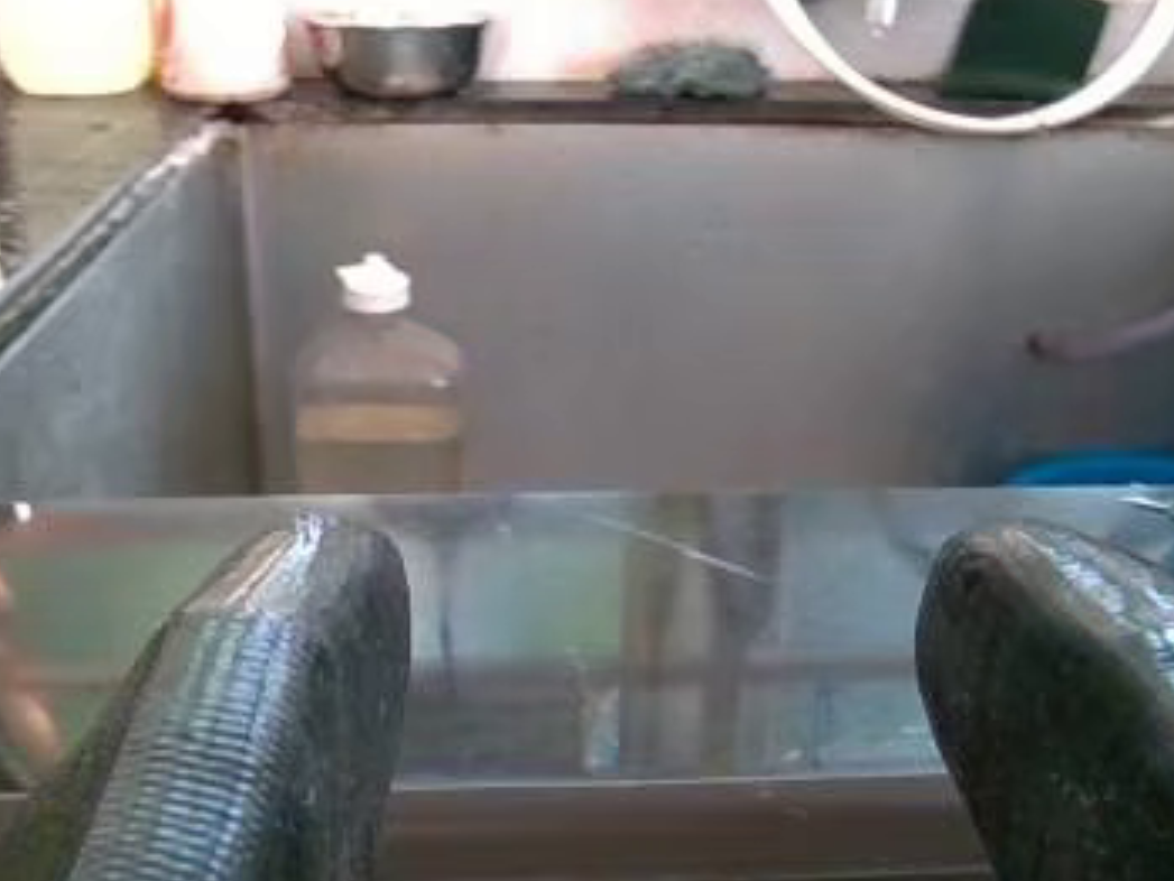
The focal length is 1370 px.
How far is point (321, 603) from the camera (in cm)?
8.2
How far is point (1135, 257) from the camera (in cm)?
64.6
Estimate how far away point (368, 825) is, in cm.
8.7
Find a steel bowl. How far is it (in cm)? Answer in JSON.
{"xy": [398, 58], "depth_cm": 59.7}
